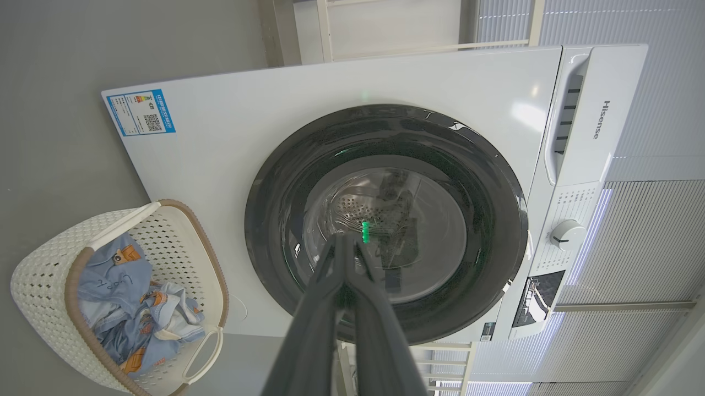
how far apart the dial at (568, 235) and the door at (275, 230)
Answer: approximately 48.6 cm
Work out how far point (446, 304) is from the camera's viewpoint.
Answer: approximately 50.5 cm
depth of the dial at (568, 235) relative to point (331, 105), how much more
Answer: approximately 6.1 cm
